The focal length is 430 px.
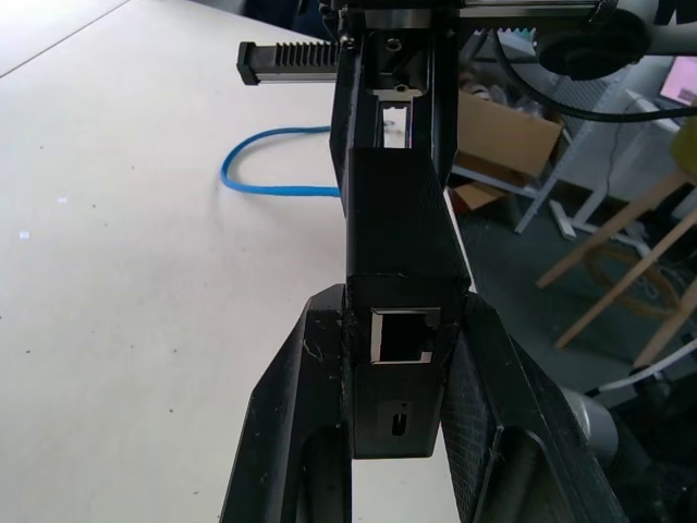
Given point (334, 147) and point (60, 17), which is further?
point (60, 17)

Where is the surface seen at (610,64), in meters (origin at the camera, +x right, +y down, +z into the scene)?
(0.158, -0.120, 0.256)

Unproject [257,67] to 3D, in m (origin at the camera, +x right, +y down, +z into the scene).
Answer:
(-0.032, -0.069, 0.149)

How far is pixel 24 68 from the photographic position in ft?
1.16

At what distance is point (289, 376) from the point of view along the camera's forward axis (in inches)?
2.72

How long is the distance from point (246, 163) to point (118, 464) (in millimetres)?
237

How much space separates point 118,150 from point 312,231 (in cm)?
15.4

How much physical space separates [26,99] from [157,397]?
279 millimetres

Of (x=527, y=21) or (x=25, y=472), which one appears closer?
(x=527, y=21)

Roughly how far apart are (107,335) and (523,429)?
0.21 meters

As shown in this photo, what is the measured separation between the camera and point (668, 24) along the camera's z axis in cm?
23.8

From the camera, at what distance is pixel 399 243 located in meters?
0.08

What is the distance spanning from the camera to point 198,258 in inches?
10.19

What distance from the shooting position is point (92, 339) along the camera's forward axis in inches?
8.05

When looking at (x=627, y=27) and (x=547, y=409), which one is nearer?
(x=547, y=409)

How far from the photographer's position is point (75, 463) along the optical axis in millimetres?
166

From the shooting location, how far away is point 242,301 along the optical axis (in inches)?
9.64

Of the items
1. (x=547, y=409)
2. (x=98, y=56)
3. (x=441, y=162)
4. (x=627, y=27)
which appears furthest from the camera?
(x=98, y=56)

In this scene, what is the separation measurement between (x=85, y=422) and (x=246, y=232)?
0.479 ft

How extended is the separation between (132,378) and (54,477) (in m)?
0.05

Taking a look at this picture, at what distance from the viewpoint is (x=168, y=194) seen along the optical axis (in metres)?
0.29

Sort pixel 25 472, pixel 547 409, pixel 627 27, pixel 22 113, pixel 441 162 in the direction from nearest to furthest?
pixel 547 409 < pixel 441 162 < pixel 25 472 < pixel 627 27 < pixel 22 113

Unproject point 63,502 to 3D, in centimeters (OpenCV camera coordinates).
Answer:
(-10.5, 8.9, 15.7)
